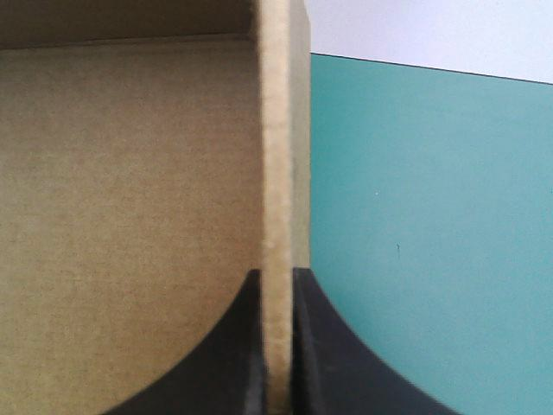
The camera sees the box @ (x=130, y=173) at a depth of 17 centimeters.
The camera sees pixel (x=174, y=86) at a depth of 17 centimeters.
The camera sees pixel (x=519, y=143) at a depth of 43 centimeters.
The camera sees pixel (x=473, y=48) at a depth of 49 centimeters.
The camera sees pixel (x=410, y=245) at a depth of 41 centimeters.
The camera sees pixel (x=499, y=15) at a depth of 50 centimeters.
